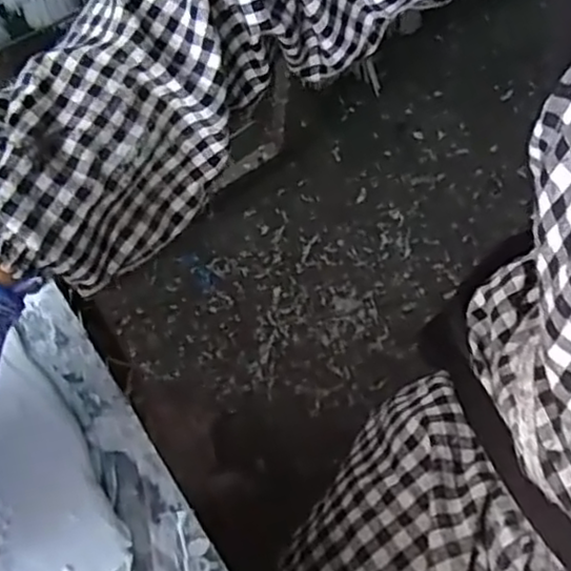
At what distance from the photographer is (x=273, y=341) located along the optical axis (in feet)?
3.665

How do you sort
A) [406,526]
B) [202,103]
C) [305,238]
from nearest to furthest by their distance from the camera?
1. [202,103]
2. [406,526]
3. [305,238]

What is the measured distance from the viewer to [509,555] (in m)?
0.391

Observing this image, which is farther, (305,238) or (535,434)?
(305,238)

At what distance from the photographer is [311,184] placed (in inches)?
49.15

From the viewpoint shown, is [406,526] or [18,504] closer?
[18,504]

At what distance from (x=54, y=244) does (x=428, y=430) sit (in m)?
0.257

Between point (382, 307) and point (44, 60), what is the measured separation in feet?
2.958

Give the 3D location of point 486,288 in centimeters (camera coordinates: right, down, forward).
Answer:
(12.4, 0.1, 46.2)

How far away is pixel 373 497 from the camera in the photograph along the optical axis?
448 mm

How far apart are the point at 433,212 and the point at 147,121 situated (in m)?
0.970

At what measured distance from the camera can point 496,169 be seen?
126.4cm

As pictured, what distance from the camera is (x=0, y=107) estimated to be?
31.9 centimetres

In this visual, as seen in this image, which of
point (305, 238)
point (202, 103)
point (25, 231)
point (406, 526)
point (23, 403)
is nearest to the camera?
point (25, 231)

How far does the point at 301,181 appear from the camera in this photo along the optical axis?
124.9cm

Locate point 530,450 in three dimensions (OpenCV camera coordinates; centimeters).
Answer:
(11.9, 7.9, 37.2)

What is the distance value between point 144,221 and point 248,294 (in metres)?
0.815

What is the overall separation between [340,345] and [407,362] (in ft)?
0.335

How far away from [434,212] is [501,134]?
209 millimetres

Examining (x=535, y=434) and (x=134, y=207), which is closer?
(x=134, y=207)

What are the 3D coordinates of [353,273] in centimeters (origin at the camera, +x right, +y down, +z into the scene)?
(10.8, -2.2, 118.1)

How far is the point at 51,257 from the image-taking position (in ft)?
0.954

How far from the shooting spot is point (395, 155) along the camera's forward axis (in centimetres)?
128.1
